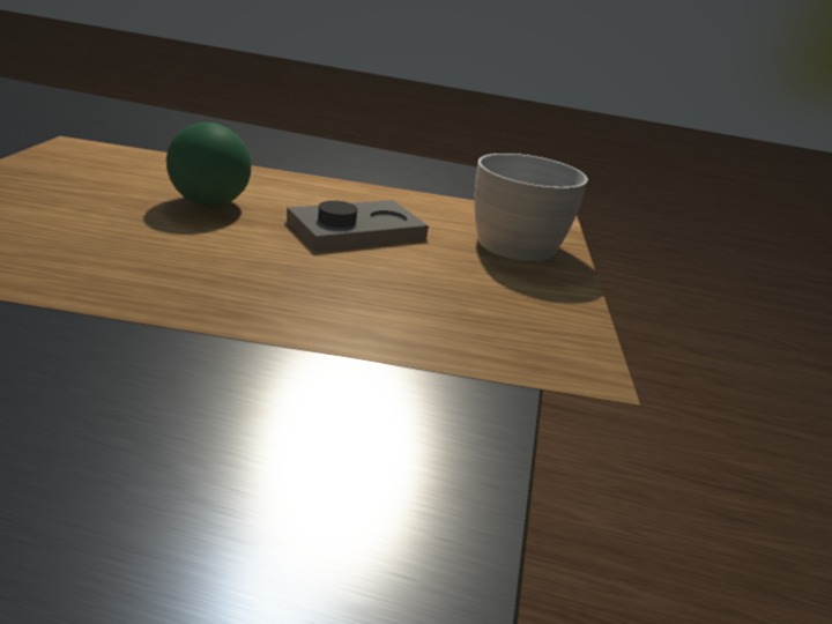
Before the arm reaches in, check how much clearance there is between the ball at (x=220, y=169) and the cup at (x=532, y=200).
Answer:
Approximately 7.3 inches.
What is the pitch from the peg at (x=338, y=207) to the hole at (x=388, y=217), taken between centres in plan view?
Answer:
Approximately 1.8 inches.
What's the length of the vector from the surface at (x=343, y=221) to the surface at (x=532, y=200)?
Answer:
Approximately 5.7 inches.
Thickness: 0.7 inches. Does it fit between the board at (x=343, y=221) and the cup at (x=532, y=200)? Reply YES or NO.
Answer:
YES.
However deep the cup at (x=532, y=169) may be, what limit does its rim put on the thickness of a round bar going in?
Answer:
Approximately 3.3 inches.
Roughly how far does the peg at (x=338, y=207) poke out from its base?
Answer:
Approximately 0.4 inches.
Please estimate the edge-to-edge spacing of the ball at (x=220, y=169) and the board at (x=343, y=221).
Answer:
Approximately 1.5 inches.
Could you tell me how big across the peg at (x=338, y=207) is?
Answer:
Approximately 1.2 inches.
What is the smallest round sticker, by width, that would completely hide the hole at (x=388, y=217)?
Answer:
Approximately 1.2 inches.
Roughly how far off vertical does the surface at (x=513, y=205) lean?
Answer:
Approximately 4 degrees.
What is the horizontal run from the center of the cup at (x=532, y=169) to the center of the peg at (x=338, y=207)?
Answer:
Approximately 6.0 inches.
